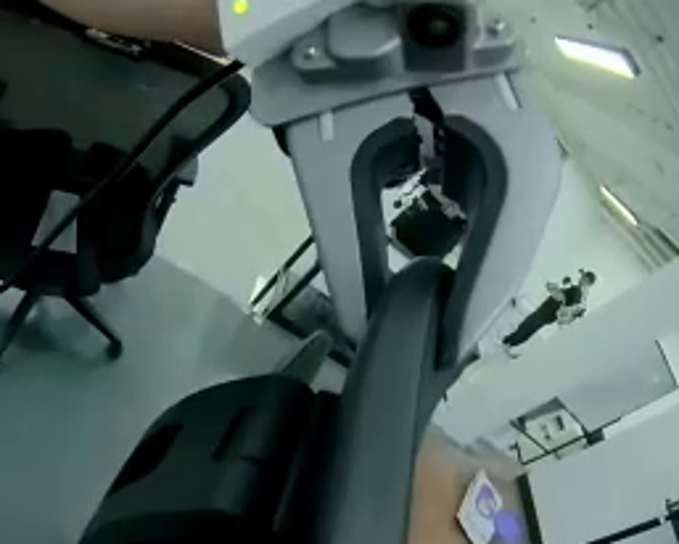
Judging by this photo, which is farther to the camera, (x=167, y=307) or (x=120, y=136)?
(x=167, y=307)

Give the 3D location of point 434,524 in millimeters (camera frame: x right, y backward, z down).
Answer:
(191, -654, 480)

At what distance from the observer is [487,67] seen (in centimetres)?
14.9

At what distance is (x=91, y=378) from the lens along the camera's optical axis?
110.6 cm

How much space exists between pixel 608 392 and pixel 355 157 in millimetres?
3326

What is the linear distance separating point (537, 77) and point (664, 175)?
90.25 inches

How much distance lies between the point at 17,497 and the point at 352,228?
45.44 inches

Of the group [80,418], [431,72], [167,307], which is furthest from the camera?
[167,307]

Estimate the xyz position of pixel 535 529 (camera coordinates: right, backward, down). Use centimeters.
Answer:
(134.6, -209.3, 162.6)

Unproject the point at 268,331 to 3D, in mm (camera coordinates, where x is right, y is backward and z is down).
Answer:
(-318, -1767, 254)

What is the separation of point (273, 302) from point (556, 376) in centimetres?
155.2

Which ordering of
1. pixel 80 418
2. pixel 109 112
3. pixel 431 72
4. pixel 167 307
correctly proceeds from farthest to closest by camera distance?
pixel 167 307 → pixel 80 418 → pixel 109 112 → pixel 431 72

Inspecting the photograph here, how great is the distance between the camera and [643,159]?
368.7 centimetres

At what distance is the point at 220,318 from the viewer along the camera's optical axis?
1.644m

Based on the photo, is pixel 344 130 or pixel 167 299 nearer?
pixel 344 130

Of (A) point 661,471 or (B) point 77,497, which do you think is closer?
(B) point 77,497

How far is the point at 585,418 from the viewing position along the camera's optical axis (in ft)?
9.188

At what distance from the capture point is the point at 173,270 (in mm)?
1666

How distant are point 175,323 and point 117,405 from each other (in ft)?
1.423

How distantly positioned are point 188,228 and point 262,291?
559 millimetres

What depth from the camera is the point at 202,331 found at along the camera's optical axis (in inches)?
60.12

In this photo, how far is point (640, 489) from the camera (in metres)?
1.749

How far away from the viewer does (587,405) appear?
272.4cm
